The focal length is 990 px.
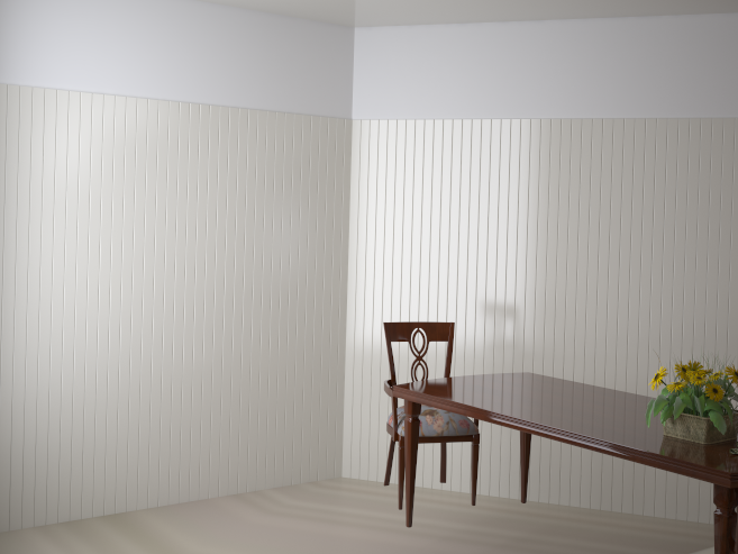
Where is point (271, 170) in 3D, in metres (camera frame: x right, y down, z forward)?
(-0.50, -0.55, 5.13)

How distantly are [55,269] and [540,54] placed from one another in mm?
2555

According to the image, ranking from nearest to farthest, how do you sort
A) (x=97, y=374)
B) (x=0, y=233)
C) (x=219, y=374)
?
(x=0, y=233) → (x=97, y=374) → (x=219, y=374)

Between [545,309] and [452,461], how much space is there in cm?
95

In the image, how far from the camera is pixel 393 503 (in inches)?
197

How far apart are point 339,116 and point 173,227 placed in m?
1.12

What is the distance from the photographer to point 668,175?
4.73m

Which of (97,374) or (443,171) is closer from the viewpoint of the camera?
(97,374)

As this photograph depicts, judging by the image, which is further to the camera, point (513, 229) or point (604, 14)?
point (513, 229)

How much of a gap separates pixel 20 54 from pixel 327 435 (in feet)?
8.08

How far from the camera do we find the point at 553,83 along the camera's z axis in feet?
16.2

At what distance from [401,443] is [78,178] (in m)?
1.89

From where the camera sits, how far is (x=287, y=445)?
17.4ft

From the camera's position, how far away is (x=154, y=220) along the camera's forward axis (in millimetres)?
4796

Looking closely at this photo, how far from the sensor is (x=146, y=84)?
4735mm

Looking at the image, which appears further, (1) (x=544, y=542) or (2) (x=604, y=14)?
(2) (x=604, y=14)

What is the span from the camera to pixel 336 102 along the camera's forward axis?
5.33m

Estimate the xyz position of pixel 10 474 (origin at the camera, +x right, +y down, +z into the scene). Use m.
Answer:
(-1.56, 0.86, 4.51)

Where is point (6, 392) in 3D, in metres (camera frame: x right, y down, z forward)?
(-1.58, 0.50, 4.47)

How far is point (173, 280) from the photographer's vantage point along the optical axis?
16.0ft

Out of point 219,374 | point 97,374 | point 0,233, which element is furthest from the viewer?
point 219,374

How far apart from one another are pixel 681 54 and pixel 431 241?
157 centimetres

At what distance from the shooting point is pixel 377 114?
17.5 ft
